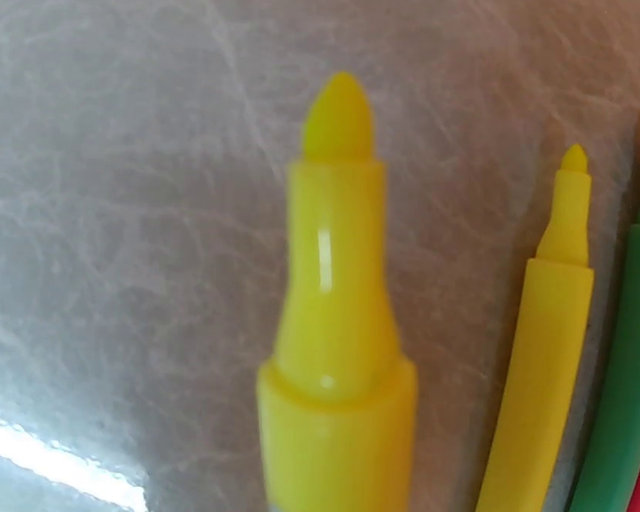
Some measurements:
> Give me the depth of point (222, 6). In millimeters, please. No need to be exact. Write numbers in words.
ninety-three millimetres
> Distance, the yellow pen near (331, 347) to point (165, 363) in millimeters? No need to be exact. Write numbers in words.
fifty-six millimetres
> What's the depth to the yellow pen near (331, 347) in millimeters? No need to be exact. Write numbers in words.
fifty millimetres
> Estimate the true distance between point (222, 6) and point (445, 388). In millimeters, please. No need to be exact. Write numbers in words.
ninety-one millimetres
